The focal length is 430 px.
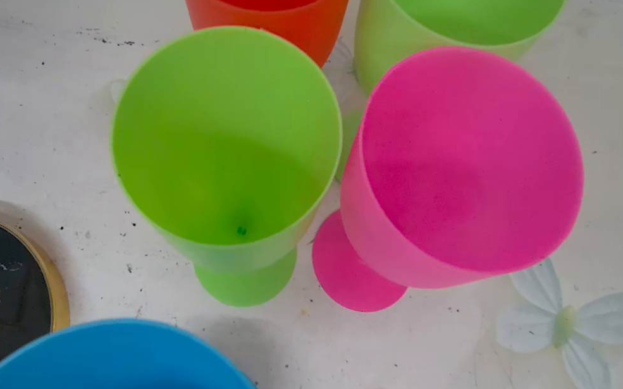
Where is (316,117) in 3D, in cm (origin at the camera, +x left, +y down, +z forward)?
(-0.1, -2.9, 17.9)

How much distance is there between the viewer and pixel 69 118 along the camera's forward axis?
0.326m

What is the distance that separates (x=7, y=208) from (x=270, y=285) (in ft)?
0.655

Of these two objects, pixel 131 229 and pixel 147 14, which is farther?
pixel 147 14

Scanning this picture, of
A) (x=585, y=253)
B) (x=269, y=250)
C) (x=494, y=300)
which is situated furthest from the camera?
(x=585, y=253)

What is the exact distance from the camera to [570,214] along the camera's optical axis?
0.158 m

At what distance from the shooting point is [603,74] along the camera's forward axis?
0.393 metres

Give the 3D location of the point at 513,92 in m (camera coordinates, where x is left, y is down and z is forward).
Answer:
(-0.080, -0.037, 0.181)

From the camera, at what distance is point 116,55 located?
35.0 cm

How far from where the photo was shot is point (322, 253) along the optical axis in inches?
12.17

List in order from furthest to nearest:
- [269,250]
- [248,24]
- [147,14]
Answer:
1. [147,14]
2. [248,24]
3. [269,250]

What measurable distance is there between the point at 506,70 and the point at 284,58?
8.8 cm

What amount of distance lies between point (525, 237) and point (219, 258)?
4.67 inches

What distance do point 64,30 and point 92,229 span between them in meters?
0.168

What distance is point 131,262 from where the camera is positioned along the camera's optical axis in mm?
292

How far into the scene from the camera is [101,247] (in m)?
0.293

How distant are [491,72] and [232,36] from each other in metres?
0.104

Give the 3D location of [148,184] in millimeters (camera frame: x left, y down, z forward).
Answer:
(66, -3, 167)

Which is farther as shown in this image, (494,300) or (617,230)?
(617,230)

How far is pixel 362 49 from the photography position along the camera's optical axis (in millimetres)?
222

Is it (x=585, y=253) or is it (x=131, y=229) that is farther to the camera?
(x=585, y=253)

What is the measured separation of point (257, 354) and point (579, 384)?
0.224 m

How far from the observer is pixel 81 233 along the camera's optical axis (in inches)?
11.64
